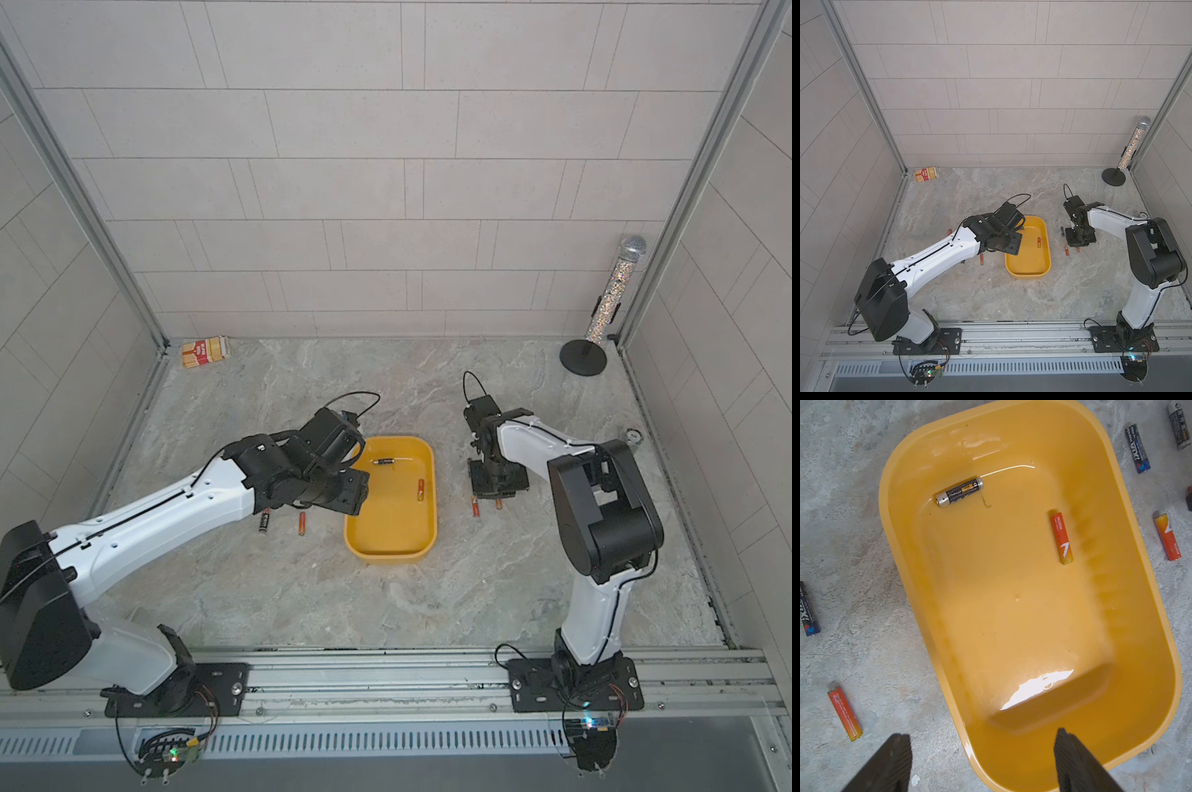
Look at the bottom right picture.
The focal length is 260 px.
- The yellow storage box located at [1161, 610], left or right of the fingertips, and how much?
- Right: 13 centimeters
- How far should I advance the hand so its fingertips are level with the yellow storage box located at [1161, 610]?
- Approximately 10 centimeters
